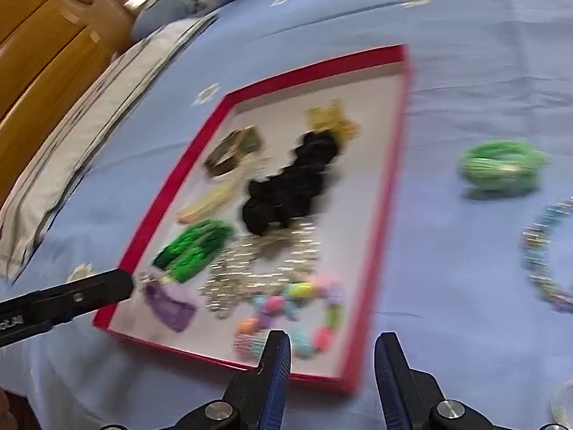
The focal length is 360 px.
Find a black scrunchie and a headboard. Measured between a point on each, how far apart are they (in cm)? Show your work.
Black scrunchie: pixel (280, 198), depth ≈ 21.6 cm
Headboard: pixel (74, 33), depth ≈ 77.6 cm
Offset across the image ≈ 98.8 cm
Depth offset = 77.6 - 21.6 = 56.0 cm
Total distance = √(offset across the image² + depth offset²) = √(98.8² + 56.0²) = 113.6 cm
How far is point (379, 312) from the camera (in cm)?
18.3
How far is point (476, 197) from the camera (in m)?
0.196
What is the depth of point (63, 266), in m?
0.379
